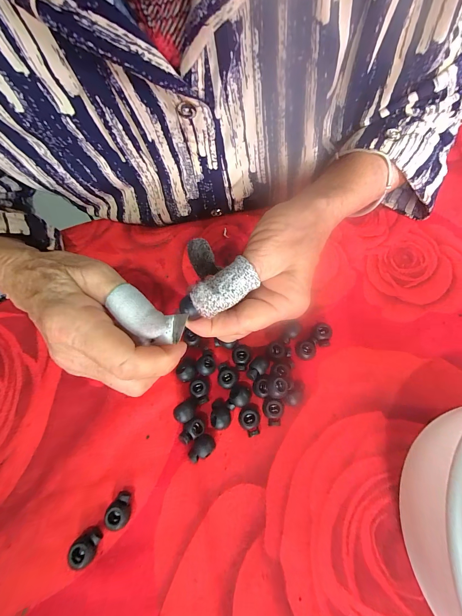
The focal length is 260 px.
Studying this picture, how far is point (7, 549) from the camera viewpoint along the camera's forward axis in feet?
0.533

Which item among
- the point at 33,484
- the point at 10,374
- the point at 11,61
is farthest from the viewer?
the point at 10,374

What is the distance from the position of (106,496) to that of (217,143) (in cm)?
26.4

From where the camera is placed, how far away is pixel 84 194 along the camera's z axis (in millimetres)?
233

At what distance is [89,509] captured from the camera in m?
0.171

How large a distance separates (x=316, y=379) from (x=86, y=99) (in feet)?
0.816

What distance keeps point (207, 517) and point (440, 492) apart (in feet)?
0.432

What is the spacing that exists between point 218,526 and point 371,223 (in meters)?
0.283

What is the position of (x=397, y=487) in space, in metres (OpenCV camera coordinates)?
(0.107, 0.115, 0.165)

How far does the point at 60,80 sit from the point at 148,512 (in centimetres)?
27.6

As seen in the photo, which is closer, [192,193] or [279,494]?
[279,494]

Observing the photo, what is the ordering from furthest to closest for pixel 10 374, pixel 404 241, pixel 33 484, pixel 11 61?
pixel 404 241
pixel 10 374
pixel 33 484
pixel 11 61

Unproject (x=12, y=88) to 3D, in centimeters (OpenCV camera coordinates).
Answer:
(-13.1, -13.2, 15.5)

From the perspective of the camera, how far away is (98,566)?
0.160 metres

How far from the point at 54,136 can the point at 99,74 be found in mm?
55

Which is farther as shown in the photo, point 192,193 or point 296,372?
point 192,193

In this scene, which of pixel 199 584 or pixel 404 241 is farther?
pixel 404 241

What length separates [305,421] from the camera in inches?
7.46

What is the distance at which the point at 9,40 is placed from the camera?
13.9 cm

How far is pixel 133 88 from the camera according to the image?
16.0 centimetres

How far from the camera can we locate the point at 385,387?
195 mm

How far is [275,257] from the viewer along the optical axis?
6.28 inches

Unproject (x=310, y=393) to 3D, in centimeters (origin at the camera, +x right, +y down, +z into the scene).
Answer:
(6.1, 6.6, 19.8)
